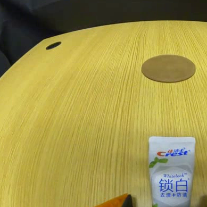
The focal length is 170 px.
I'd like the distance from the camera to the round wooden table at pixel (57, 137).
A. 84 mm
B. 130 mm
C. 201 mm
C
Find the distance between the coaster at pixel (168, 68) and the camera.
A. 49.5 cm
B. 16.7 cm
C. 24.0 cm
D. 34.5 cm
C
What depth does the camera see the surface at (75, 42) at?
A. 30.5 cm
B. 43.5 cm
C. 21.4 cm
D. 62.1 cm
B
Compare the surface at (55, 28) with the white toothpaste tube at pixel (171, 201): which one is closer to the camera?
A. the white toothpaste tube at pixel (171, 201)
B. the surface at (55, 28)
A
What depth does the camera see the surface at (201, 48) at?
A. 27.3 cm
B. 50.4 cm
A
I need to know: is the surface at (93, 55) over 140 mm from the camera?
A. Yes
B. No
A
